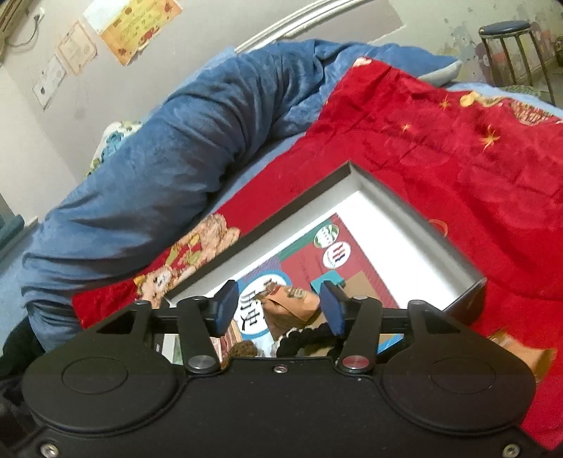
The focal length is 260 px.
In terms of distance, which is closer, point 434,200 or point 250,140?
point 434,200

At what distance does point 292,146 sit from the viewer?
565mm

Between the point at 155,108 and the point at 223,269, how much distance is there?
1.024 metres

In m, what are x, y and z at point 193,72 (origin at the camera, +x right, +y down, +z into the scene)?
(-0.373, -0.641, 0.958)

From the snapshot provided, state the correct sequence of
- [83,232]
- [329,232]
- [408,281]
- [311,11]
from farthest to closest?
[311,11] → [83,232] → [329,232] → [408,281]

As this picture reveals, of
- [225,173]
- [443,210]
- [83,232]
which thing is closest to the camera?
[443,210]

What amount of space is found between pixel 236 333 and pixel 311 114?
21.82 inches

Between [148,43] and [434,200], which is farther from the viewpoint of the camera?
[148,43]

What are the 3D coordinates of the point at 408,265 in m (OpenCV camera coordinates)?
(0.105, 0.036, 0.193)

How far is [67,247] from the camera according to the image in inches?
20.04

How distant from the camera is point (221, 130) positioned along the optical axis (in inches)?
23.85

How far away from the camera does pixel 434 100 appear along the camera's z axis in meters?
0.333

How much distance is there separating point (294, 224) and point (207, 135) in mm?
394

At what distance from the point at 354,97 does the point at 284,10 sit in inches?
28.80

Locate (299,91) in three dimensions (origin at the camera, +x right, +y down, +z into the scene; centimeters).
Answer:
(5.4, -35.8, 66.4)

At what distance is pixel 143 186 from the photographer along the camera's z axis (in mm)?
549

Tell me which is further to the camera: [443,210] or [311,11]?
[311,11]

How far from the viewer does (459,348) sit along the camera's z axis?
5.2 cm

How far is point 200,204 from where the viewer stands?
66.4 cm

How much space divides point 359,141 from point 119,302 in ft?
2.040

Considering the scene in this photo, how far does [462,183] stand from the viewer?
0.211 m

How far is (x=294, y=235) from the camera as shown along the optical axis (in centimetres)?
31.5

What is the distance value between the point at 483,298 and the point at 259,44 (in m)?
1.131
